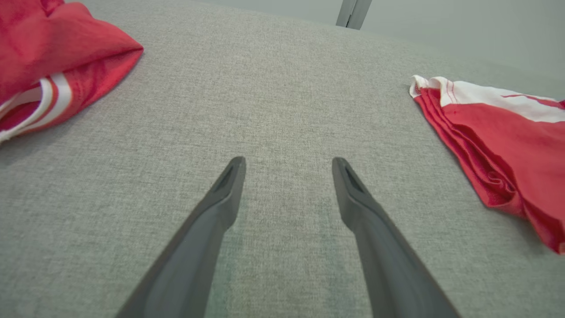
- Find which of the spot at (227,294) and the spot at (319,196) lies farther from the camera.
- The spot at (319,196)
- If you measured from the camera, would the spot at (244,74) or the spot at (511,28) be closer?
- The spot at (244,74)
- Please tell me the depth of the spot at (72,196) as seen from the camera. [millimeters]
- 111 mm
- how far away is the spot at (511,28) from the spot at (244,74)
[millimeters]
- 870 mm
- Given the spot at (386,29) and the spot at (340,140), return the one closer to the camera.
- The spot at (340,140)
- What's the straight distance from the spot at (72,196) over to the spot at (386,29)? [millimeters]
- 739 mm
